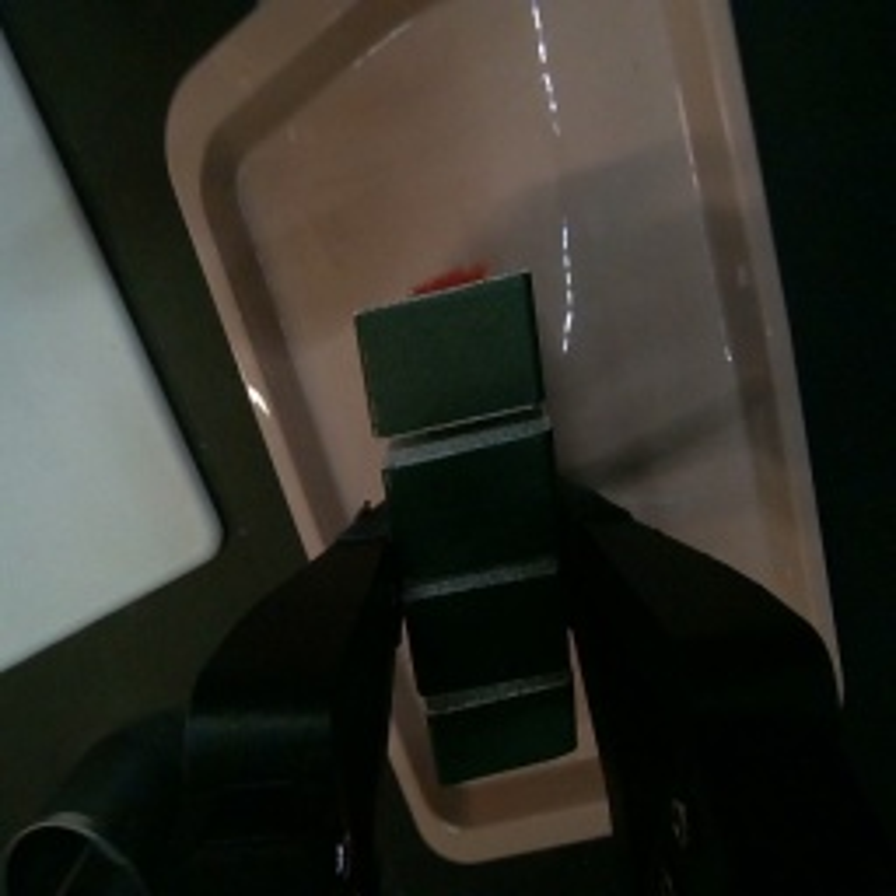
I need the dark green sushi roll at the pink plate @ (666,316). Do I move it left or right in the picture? right
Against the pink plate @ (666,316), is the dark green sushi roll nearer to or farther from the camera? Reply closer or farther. closer
